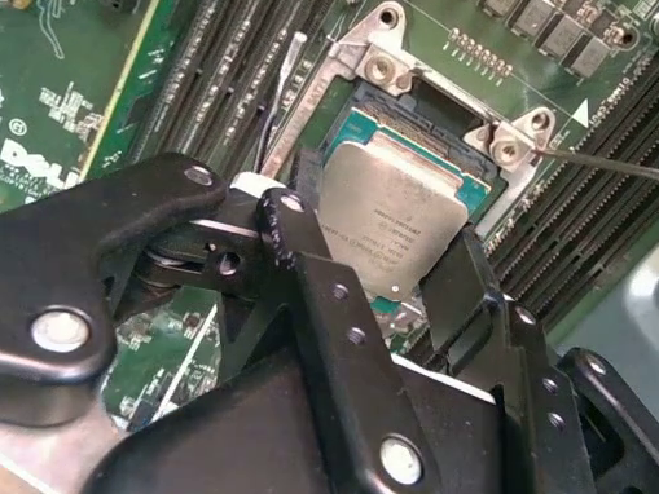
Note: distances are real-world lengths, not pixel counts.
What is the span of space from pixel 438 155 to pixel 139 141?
95 millimetres

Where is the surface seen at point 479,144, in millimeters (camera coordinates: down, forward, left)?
(-33, 160, -48)

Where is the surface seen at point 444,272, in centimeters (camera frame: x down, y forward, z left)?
(0.7, 14.6, -3.3)

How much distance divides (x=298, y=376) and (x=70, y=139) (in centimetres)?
13.5

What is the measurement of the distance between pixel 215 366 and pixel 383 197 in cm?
11.2

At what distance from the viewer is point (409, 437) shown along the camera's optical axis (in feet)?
0.21

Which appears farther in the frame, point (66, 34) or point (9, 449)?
point (66, 34)

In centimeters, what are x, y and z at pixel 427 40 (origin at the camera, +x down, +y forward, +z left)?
(-6.1, 14.9, -2.9)

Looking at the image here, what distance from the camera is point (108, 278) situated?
0.08 meters

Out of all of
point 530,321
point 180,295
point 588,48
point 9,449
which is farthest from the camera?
point 180,295

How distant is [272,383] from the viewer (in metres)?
0.07

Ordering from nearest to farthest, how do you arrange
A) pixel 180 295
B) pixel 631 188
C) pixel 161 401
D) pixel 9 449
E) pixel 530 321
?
pixel 9 449, pixel 530 321, pixel 631 188, pixel 180 295, pixel 161 401

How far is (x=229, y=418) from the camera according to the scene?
2.48 inches

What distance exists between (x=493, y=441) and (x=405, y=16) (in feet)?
0.39

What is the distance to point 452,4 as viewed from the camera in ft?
0.47

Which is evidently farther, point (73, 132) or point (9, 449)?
point (73, 132)

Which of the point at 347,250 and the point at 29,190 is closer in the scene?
the point at 347,250

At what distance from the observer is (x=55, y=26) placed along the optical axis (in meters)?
0.15

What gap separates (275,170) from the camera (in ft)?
0.55

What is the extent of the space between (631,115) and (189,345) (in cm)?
17.7

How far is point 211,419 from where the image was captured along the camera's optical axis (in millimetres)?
62

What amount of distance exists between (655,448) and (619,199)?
9.8 centimetres

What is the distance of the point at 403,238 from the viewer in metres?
0.15
